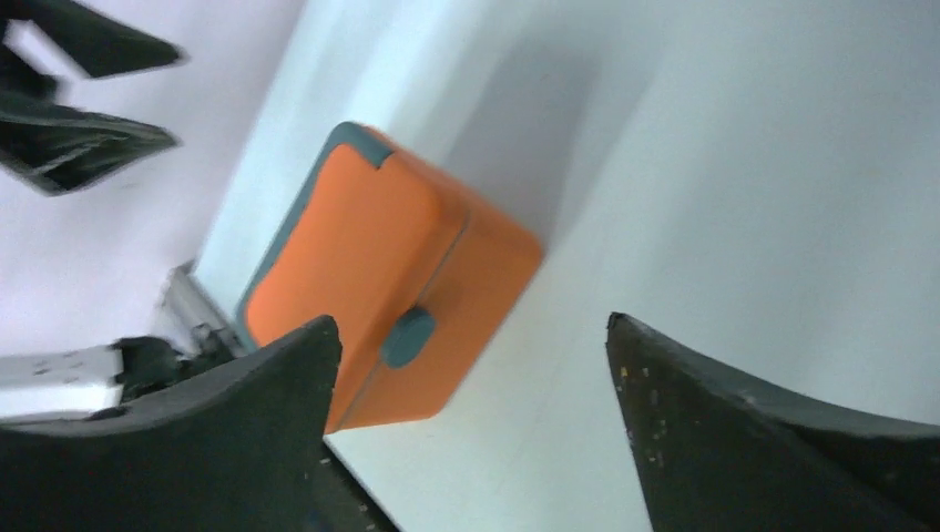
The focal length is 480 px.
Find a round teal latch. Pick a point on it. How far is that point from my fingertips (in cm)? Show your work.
Where the fingertips would meet: at (472, 323), depth ≈ 14.9 cm
Round teal latch: at (412, 329), depth ≈ 33.1 cm
Forward = object depth - fingertip depth = 33.1 - 14.9 = 18.2 cm
Right of the fingertips ≈ -4.2 cm
Down from the fingertips ≈ 2.6 cm
Total distance = √(forward² + right² + down²) = √(18.2² + (-4.2)² + 2.6²) = 18.9 cm
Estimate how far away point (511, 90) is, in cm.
48.7
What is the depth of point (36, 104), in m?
0.27
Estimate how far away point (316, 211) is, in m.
0.38
